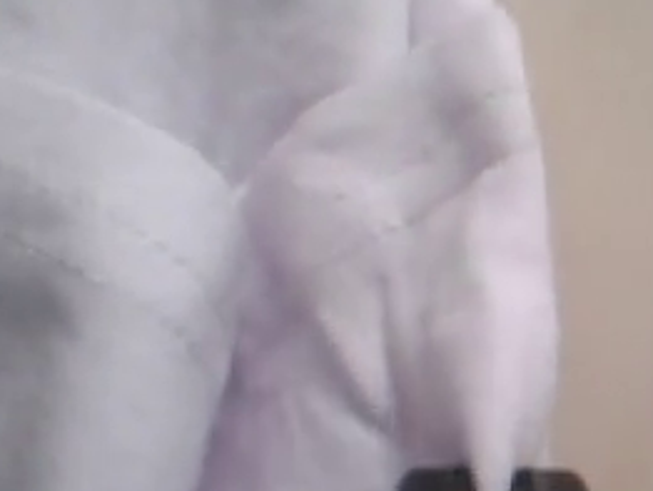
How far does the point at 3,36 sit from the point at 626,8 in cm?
8.7

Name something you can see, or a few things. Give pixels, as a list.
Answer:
- shirt (71, 317)

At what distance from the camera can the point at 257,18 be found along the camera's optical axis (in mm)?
173

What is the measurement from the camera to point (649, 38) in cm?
16.5

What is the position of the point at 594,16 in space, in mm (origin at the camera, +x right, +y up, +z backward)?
(38, 32, -169)

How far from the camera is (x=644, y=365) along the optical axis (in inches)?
6.18

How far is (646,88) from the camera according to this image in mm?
164

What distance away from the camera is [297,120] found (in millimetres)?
167

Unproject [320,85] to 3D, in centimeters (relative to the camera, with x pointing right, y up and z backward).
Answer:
(-0.1, 2.2, -16.7)

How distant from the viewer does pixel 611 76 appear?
16.6 centimetres

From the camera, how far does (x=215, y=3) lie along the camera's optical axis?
176 millimetres

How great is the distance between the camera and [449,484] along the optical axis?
0.111 meters
